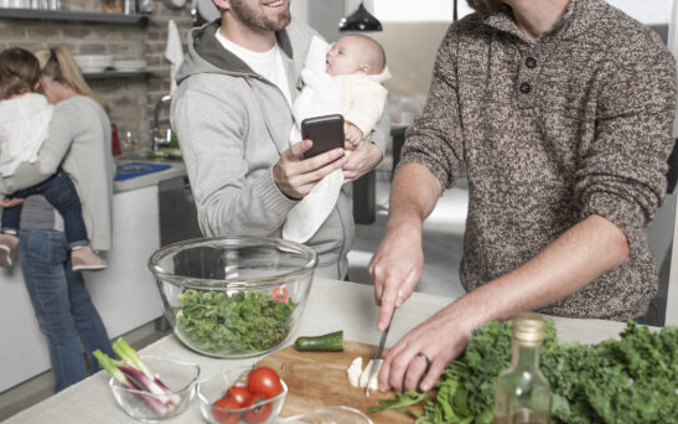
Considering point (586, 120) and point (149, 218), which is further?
point (149, 218)

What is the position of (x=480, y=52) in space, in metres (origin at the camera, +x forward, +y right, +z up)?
(1.67, 0.34, 0.38)

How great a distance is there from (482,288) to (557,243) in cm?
17

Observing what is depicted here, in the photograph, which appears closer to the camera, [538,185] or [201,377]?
[201,377]

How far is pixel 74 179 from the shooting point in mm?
2999

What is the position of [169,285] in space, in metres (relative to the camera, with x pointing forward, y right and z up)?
(1.29, -0.32, -0.14)

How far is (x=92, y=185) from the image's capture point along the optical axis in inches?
118

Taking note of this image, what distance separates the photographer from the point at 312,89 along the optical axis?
1831 mm

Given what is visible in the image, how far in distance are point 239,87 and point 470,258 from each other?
0.77 meters

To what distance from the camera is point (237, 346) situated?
1.31m

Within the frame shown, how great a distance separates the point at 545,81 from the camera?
60.3 inches

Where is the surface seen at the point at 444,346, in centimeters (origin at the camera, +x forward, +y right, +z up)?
(114, 17, -22)

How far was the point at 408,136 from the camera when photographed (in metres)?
1.79

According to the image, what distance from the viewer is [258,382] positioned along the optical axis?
110 centimetres

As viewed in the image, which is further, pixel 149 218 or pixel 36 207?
pixel 149 218

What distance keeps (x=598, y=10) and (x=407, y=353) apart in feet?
2.86

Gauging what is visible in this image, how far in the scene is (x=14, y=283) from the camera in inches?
120

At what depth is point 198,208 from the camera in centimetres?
179

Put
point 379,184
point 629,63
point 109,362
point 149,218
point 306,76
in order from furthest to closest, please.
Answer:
1. point 379,184
2. point 149,218
3. point 306,76
4. point 629,63
5. point 109,362

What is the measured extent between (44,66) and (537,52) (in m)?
2.35

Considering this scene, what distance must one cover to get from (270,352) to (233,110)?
744mm

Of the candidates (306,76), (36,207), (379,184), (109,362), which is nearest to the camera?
(109,362)

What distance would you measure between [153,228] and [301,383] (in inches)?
111
